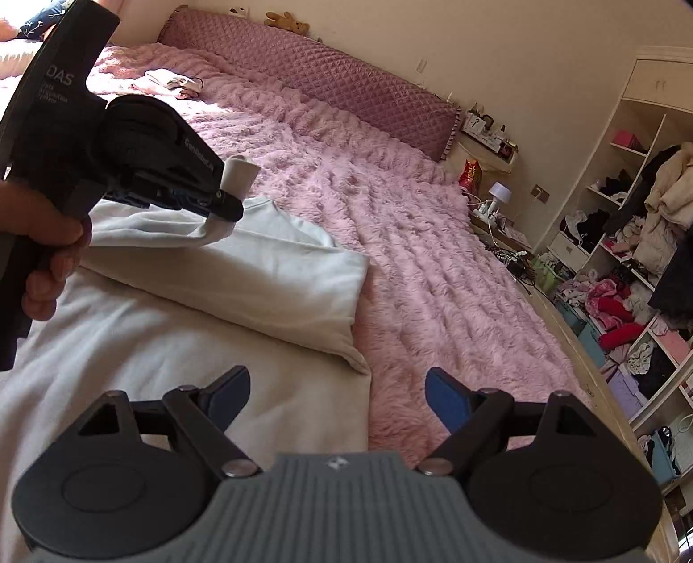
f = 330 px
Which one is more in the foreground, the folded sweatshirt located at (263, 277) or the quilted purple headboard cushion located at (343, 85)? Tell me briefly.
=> The folded sweatshirt, it seems.
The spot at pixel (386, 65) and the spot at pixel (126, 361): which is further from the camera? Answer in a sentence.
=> It's the spot at pixel (386, 65).
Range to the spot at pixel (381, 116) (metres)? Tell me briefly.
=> 1.81 meters, roughly.
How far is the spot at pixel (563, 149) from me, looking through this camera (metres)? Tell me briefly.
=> Somewhere near 2.05 meters.
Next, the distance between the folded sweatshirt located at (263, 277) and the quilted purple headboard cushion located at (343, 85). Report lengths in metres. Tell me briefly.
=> Straight line: 1.82 meters.
